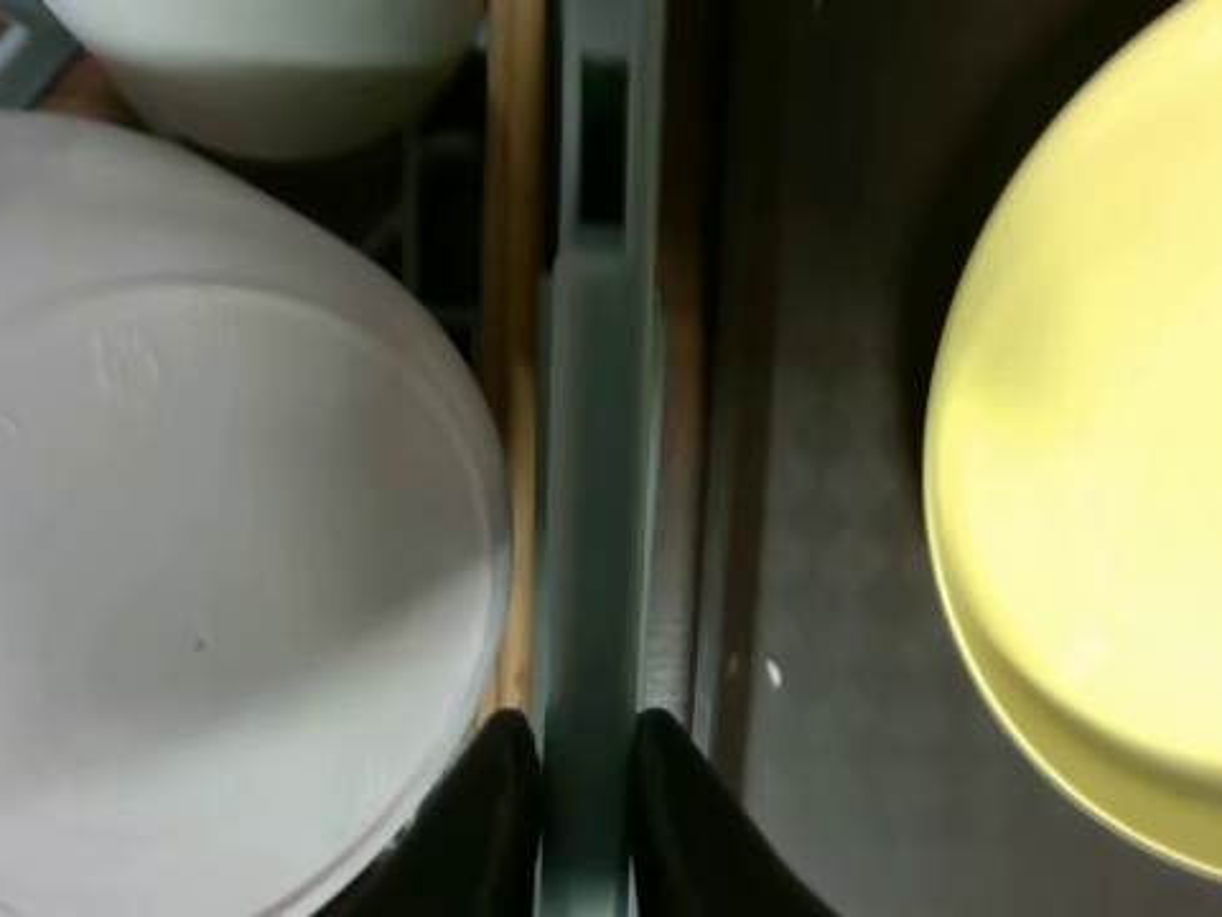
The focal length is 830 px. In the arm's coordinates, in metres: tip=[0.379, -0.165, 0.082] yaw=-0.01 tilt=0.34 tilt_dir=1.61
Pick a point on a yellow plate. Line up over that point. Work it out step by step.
Yellow plate: at (1157, 406)
Going straight down, the gripper lands at: (563, 752)
Gap right in the image ≈ 0.121 m
Gap up in the image ≈ 0.037 m
Image right, in the arm's axes = (cos(yaw), sin(yaw)) = (cos(-0.01), sin(-0.01)) = (1.000, -0.010)
Image up, in the arm's axes = (-sin(yaw), cos(yaw)) = (0.010, 1.000)
Move = gap right · image right + gap up · image up = 0.121 · (1.000, -0.010) + 0.037 · (0.010, 1.000) = (0.121, 0.036) m
New position = tip + move = (0.379, -0.165) + (0.121, 0.036) = (0.500, -0.129) m
Length of the move = √(0.121² + 0.036²) = 0.126 m
Lined up before the move (within 0.02 m)? 0.126 ≥ 0.02, so no
